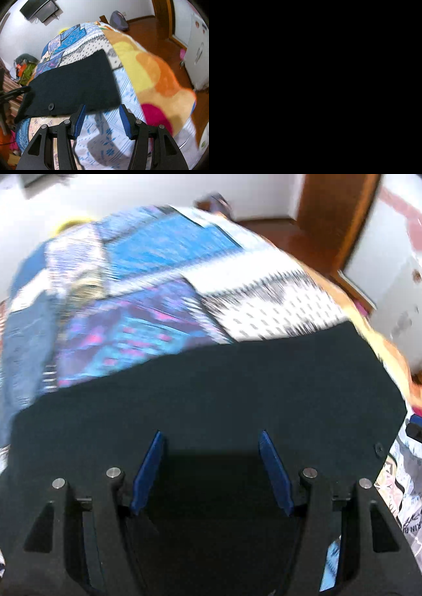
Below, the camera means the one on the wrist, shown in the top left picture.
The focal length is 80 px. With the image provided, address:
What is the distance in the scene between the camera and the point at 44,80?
243mm

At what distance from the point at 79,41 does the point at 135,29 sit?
1281 millimetres

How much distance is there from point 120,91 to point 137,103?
45 mm

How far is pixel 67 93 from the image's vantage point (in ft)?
0.632

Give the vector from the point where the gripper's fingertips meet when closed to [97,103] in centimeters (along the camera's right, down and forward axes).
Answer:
(-1.2, -0.2, 3.5)

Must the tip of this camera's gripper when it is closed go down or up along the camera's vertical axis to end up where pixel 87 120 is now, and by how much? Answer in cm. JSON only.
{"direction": "down", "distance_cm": 3.5}

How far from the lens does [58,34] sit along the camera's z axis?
1.145 meters

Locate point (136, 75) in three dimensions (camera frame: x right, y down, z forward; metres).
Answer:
(0.077, -0.025, 0.170)

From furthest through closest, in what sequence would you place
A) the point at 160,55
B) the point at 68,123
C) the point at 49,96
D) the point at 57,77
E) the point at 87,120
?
the point at 160,55 → the point at 57,77 → the point at 49,96 → the point at 87,120 → the point at 68,123

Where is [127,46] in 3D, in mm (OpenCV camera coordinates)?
(87, -138, 246)

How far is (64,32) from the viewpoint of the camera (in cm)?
63.0

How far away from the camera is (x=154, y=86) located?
14.8 centimetres

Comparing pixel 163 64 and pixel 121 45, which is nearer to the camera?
pixel 163 64

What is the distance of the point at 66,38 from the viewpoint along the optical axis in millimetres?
555

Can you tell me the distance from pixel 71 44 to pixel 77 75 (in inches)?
12.37

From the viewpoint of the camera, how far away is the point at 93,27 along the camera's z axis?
40.8 cm

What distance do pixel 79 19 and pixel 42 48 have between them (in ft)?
3.164

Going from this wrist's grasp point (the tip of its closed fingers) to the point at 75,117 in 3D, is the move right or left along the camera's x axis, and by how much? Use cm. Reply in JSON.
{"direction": "left", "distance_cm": 3.1}

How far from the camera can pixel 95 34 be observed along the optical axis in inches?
13.00

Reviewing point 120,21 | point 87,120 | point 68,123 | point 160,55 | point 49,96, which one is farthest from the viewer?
point 120,21

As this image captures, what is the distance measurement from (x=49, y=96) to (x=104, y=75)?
0.174 m

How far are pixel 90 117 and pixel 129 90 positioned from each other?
0.326 feet

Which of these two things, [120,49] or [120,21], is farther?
[120,21]

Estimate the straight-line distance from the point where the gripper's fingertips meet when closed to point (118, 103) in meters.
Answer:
0.042

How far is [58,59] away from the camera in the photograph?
37.3cm

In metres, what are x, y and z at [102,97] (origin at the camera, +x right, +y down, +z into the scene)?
(0.000, 0.023, 0.168)

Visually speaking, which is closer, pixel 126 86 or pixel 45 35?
pixel 126 86
